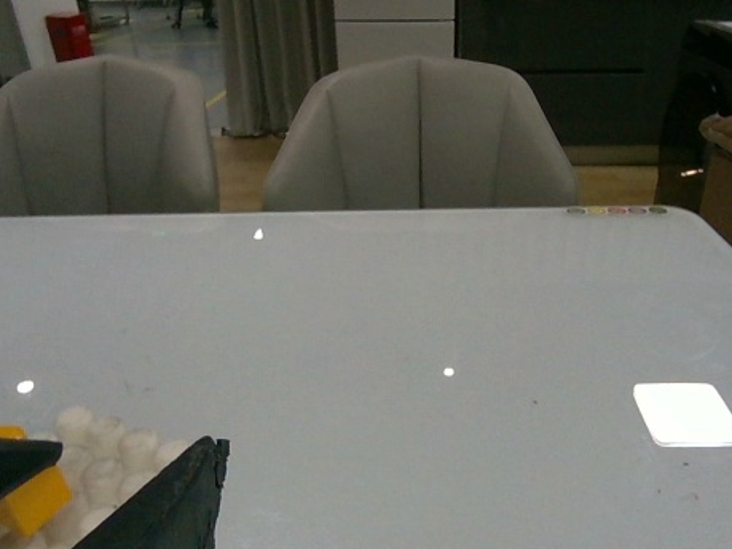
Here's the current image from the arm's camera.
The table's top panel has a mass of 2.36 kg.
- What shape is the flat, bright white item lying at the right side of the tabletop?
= It is a square with rounded corners.
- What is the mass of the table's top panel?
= The table's top panel has a mass of 2.36 kg.
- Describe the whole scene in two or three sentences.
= A glossy, pale table fills most of the view, with two grey padded seats along its far side. Part of a dark gripper reaches in at the lower left, near something yellow and a bumpy off-white object. Behind the table are a wooden-looking floor, a curtain, dark cabinets and a red object in the distance.
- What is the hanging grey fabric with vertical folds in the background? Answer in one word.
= Curtain
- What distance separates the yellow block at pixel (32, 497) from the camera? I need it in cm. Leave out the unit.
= 36.9
